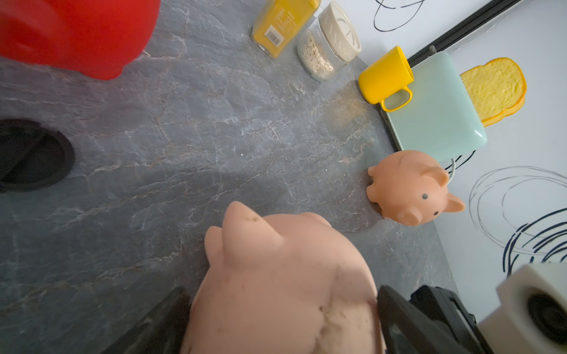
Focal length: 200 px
How far is pixel 388,26 from where the picture was taken?
A: 93.3 cm
B: 54.8 cm
C: 270.9 cm
D: 159.0 cm
B

So how far away from us is pixel 174,339 in this picture?
A: 12.1 cm
B: 8.1 cm
C: 5.4 cm
D: 3.6 cm
B

Which object has the greater depth, pixel 399,111 or pixel 161,244?
A: pixel 161,244
B: pixel 399,111
B

closer one? pixel 131,47 / pixel 392,45
A: pixel 392,45
B: pixel 131,47
B

Depth reading at pixel 458,292?
A: 32.2 cm
B: 98.5 cm
C: 56.3 cm
C

Taking depth into account, what's the distance between pixel 161,244 and pixel 174,339?
A: 3.9 cm
B: 6.3 cm
C: 2.4 cm
D: 1.5 cm
B

distance from pixel 458,292 to pixel 399,111?
A: 91.0 cm
B: 28.7 cm
C: 51.1 cm
C

